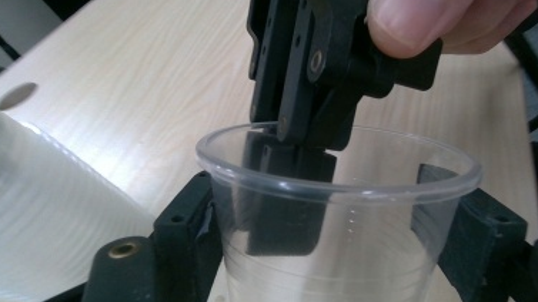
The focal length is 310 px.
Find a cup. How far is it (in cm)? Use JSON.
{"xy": [336, 218], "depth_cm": 6.2}
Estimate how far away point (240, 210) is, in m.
0.07
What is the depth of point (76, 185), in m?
0.14
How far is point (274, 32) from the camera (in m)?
0.12
